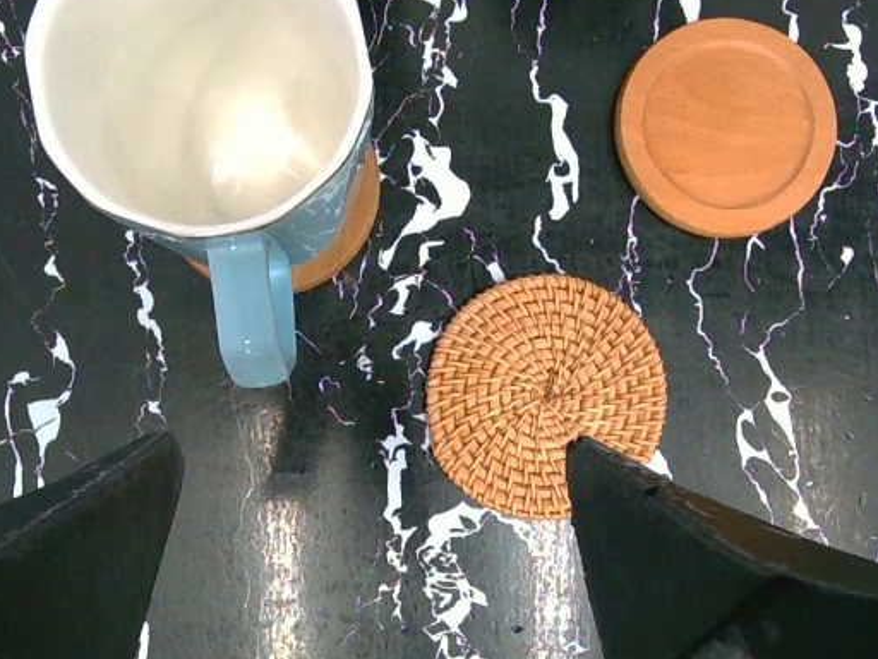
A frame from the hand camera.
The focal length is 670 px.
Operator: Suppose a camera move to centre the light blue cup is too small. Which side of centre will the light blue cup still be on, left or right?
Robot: left
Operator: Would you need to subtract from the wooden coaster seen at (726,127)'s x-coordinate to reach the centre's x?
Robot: yes
